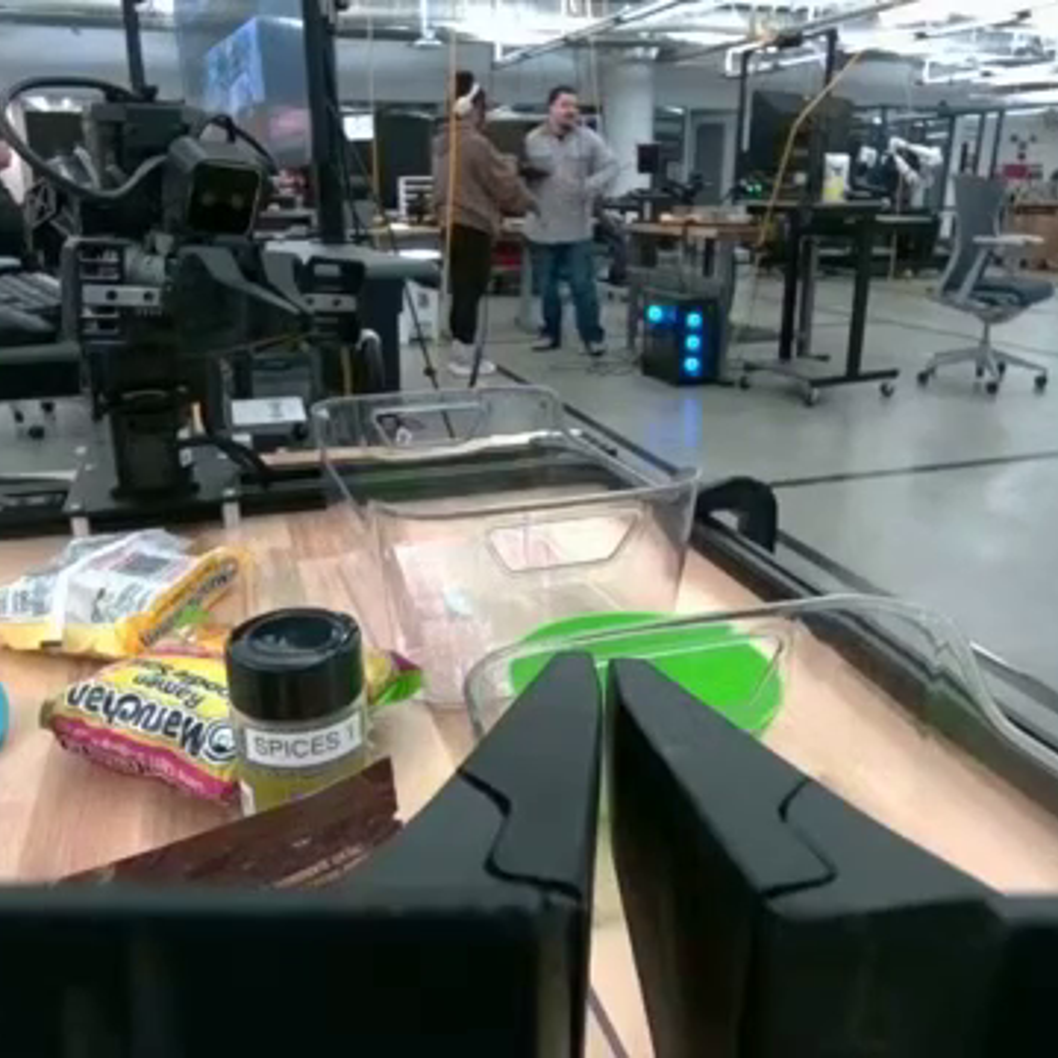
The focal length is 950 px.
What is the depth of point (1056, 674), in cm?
233.7
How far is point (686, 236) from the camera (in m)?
4.58
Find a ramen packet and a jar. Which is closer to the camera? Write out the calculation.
Ramen packet: at (124, 589), depth ≈ 53.0 cm
Jar: at (295, 648), depth ≈ 30.6 cm
Compare the depths: 30.6 < 53.0
Closer to the camera: jar
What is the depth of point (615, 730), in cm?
9.0
